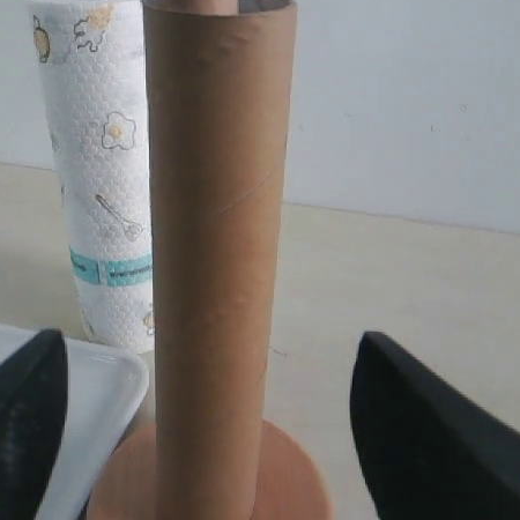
Prompt: Suppose the embossed roll at pixel (86, 28) gets nudged to the right in the picture; would it end up more centred?
Response: Yes.

Prompt: If a tracker's offset is estimated x minus true x (rightward positive), and it put the estimate on the embossed roll at pixel (86, 28) when the truth was the cardboard tube at pixel (220, 72), is the offset positive or negative?
Response: Negative.

